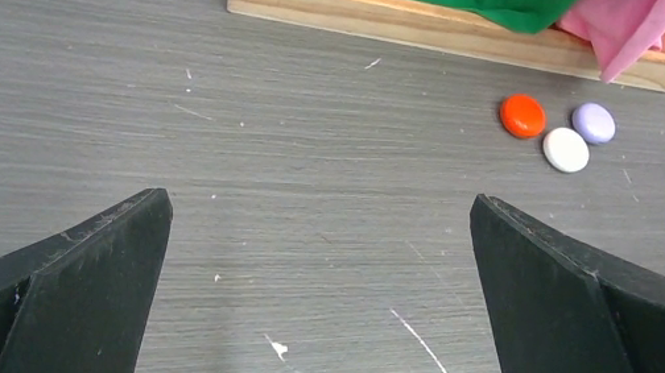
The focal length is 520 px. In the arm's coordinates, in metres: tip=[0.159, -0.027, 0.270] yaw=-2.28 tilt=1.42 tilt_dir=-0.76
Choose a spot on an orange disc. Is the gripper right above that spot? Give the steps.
Orange disc: at (524, 115)
Going straight down, the gripper lands at: (211, 343)
Gap right in the image ≈ 0.292 m
Gap up in the image ≈ 0.236 m
Image right, in the arm's axes = (cos(yaw), sin(yaw)) = (cos(-2.28), sin(-2.28)) = (-0.651, -0.759)
Image up, in the arm's axes = (-sin(yaw), cos(yaw)) = (0.759, -0.651)
Move = gap right * image right + gap up * image up = 0.292 * (-0.651, -0.759) + 0.236 * (0.759, -0.651) = (-0.011, -0.375) m
Goal = tip + move = (0.159, -0.027) + (-0.011, -0.375) = (0.148, -0.402) m
Length of the move = sqrt((-0.011)^2 + (-0.375)^2) = 0.375 m
Lined up (within 0.02 m)? 0.375 >= 0.02, so no
